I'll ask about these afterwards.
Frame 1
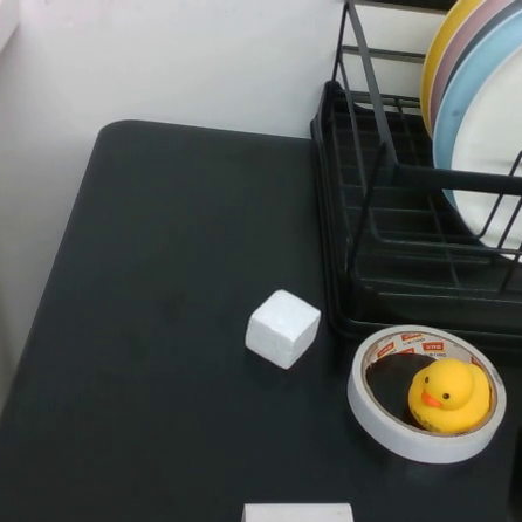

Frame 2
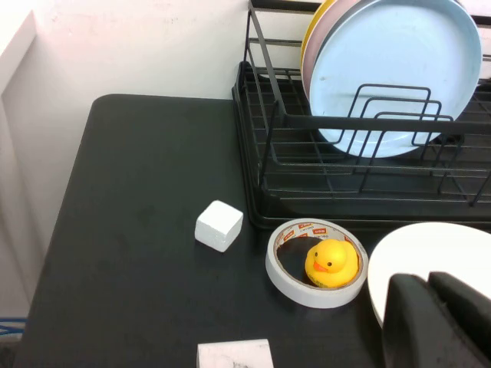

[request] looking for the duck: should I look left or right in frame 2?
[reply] right
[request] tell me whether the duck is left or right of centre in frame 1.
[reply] right
